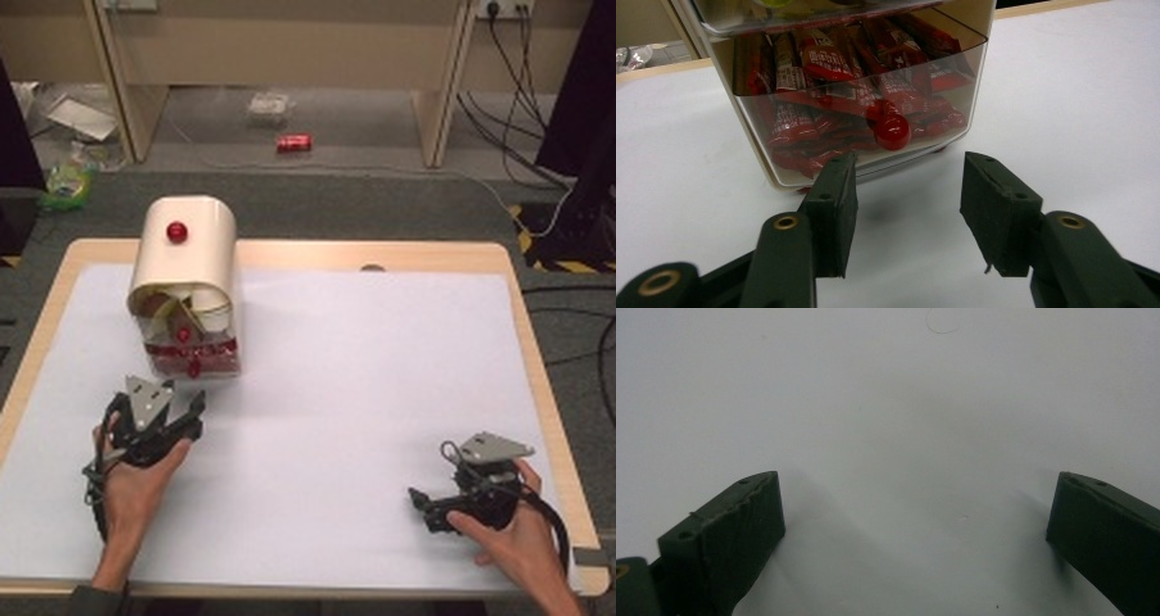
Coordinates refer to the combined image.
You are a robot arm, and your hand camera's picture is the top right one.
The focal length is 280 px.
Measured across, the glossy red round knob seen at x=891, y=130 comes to 15 mm.
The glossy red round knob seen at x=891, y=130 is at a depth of 126 mm.
